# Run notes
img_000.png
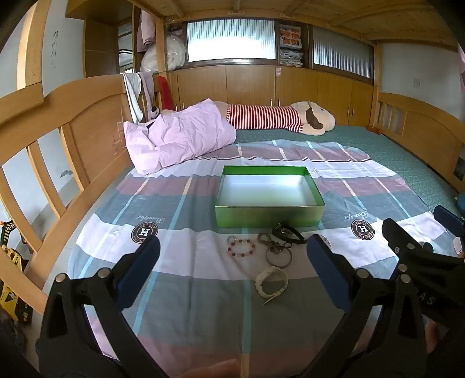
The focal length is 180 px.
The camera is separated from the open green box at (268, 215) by 42.3cm.
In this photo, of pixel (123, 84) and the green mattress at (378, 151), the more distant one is the green mattress at (378, 151).
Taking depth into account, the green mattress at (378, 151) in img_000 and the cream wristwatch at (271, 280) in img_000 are 112.8cm apart.
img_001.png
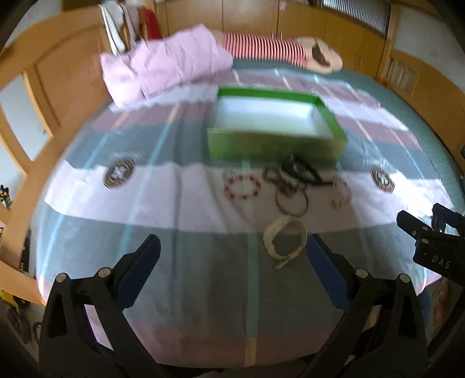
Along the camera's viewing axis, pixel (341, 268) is 7.0cm out.
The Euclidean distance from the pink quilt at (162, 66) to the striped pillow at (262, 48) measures 64.9cm.
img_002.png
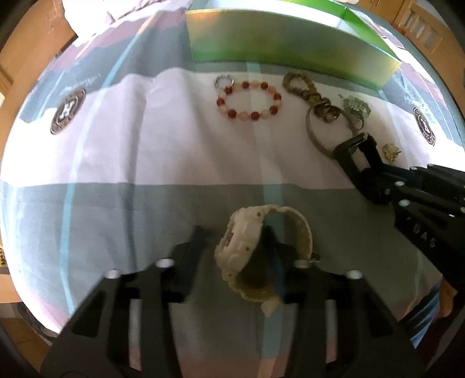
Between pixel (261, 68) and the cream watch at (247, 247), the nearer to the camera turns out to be the cream watch at (247, 247).
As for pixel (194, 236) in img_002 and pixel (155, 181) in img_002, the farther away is pixel (155, 181) in img_002.
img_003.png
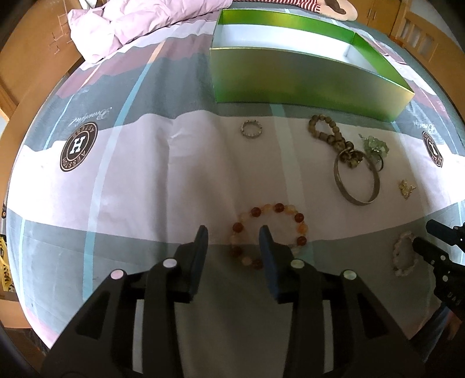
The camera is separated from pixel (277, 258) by 8.2cm.
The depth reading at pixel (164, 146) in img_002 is 14.3cm.
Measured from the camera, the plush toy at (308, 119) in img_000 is 108.8cm away.
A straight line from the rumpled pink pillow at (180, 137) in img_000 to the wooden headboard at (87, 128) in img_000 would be 41.7cm long.
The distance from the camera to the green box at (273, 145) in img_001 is 31.6cm.
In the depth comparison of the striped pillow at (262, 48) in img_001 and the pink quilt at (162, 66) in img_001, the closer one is the pink quilt.
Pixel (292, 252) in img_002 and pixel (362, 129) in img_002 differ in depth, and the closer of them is pixel (292, 252) in img_002.
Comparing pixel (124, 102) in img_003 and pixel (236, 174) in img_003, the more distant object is pixel (124, 102) in img_003.
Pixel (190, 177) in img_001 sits 32.2cm from the camera.
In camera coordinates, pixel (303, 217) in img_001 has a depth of 27.6cm.
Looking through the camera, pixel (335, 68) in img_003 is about 13.1cm away.
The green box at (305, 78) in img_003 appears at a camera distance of 15.1cm.
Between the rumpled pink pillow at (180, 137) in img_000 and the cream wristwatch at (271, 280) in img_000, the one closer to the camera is the cream wristwatch.
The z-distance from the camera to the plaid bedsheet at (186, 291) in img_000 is 30.5cm.
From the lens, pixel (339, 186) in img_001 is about 31.4cm away.
